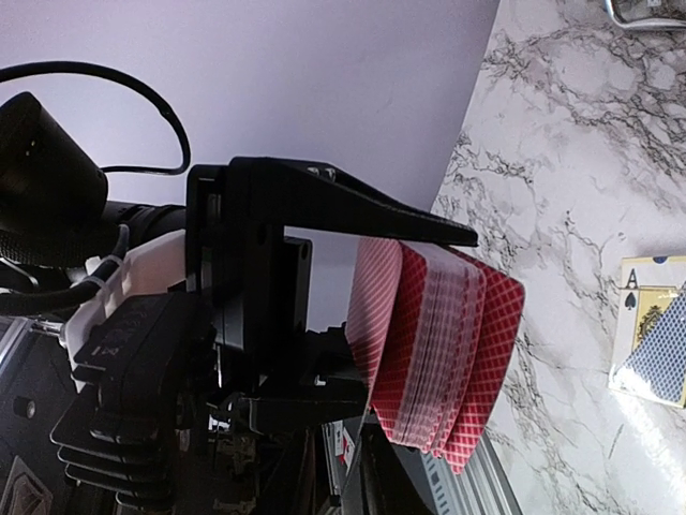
- Does the camera see the surface at 131,435 from a shorter distance than the surface at 224,371?
- Yes
- As seen in the photo, which lies farther from the camera: the surface at 328,462 or the surface at 641,212?
- The surface at 328,462
- Give me the range from the camera to the surface at 17,175.
- Approximately 97 millimeters
- Depth reading at the surface at 228,456?
- Approximately 2885 millimeters
